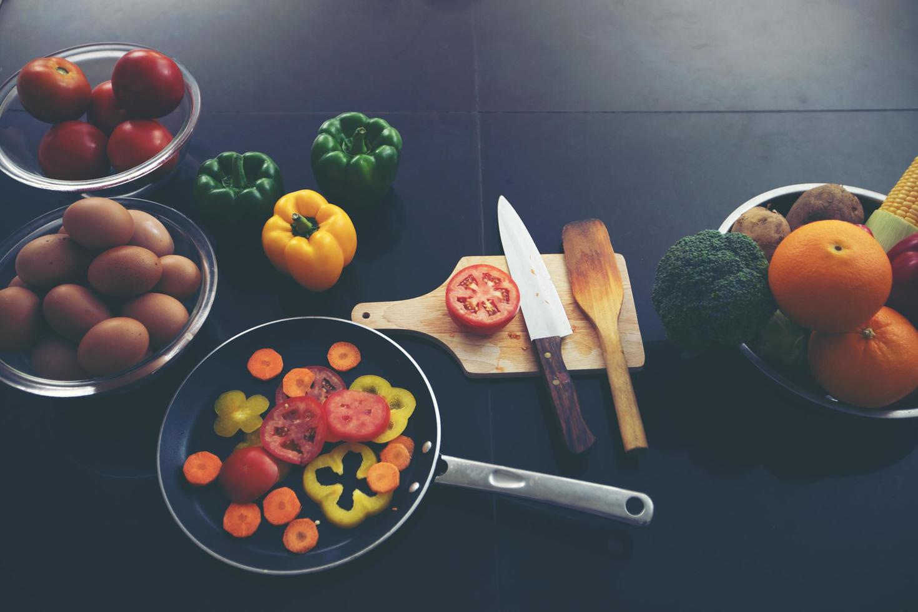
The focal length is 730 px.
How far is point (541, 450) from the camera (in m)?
0.61
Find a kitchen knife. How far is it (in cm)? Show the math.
Position in the image: (543, 324)
Edge pixels: (501, 195), (582, 451)
Apparent size = √((582 - 501)² + (451 - 195)²) = 269 px
Physical size ≈ 23.7 cm
Distance = focal length · physical size / apparent size = 730 · 23.7 / 269 = 64.3 cm
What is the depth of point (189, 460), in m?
0.58
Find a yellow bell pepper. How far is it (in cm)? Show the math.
Position in the image: (310, 240)
Edge pixels: (282, 197), (336, 281)
Apparent size = √((336 - 282)² + (281 - 197)²) = 100 px
Physical size ≈ 8.9 cm
Distance = focal length · physical size / apparent size = 730 · 8.9 / 100 = 65.0 cm
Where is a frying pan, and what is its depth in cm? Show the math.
Position in the image: (414, 478)
Edge pixels: (160, 430), (649, 500)
Apparent size = √((649 - 160)² + (500 - 430)²) = 494 px
Physical size ≈ 38.9 cm
Distance = focal length · physical size / apparent size = 730 · 38.9 / 494 = 57.5 cm
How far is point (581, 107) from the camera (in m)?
0.82
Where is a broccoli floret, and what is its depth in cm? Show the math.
Position in the image: (712, 290)
Edge pixels: (665, 328), (762, 252)
Apparent size = √((762 - 665)² + (328 - 252)²) = 123 px
Physical size ≈ 9.7 cm
Distance = focal length · physical size / apparent size = 730 · 9.7 / 123 = 57.6 cm
